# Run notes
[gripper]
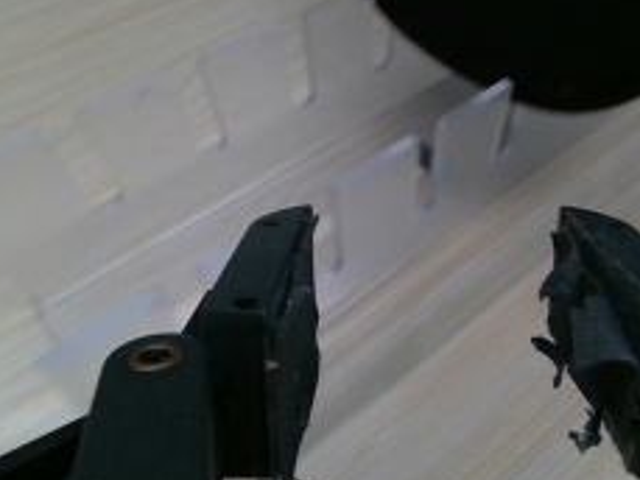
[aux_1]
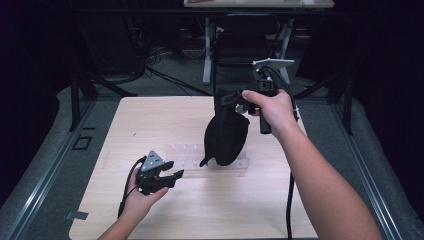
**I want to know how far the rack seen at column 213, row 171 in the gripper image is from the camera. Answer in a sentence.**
Looking through the camera, the rack seen at column 213, row 171 in the gripper image is about 22.2 centimetres away.

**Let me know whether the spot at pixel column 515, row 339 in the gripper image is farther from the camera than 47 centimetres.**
no

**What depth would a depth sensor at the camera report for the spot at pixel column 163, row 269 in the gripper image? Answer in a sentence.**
Judging by eye, the spot at pixel column 163, row 269 in the gripper image is 22.7 centimetres from the camera.

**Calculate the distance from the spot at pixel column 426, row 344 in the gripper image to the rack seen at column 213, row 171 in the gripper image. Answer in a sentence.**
The straight-line distance between the spot at pixel column 426, row 344 in the gripper image and the rack seen at column 213, row 171 in the gripper image is 9.7 centimetres.

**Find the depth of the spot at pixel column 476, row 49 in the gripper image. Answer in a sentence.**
Measured from the camera, the spot at pixel column 476, row 49 in the gripper image is 18.7 centimetres away.

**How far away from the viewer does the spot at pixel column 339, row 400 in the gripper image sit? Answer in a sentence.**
The image puts the spot at pixel column 339, row 400 in the gripper image at a depth of 19.8 centimetres.

